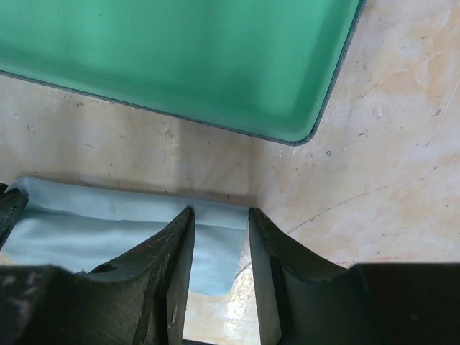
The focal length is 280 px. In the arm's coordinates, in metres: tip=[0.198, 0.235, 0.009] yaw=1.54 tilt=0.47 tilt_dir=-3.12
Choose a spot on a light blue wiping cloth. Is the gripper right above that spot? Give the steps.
Light blue wiping cloth: pixel (75, 228)
Going straight down, the gripper lands at: (222, 213)
Error right in the picture ≈ -0.080 m
Error up in the picture ≈ -0.010 m
Picture right, in the arm's axes = (cos(yaw), sin(yaw)) = (cos(1.54), sin(1.54)) = (0.031, 1.000)
Picture up, in the arm's axes = (-sin(yaw), cos(yaw)) = (-1.000, 0.031)
Move = error right × picture right + error up × picture up = -0.080 × (0.031, 1.000) + (-0.010) × (-1.000, 0.031) = (0.008, -0.080) m
Target = tip + move = (0.198, 0.235) + (0.008, -0.080) = (0.206, 0.155) m
Distance to move = √(0.008² + (-0.080)²) = 0.080 m
Lined up (within 0.02 m)? 0.080 ≥ 0.02, so no
